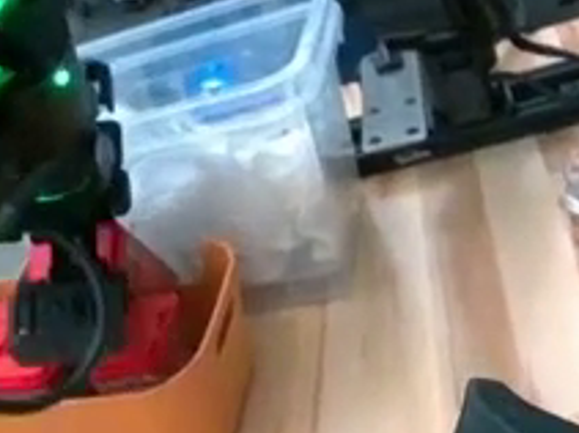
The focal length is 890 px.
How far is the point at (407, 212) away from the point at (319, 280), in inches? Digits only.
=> 3.9
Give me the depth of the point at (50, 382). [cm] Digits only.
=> 51.0
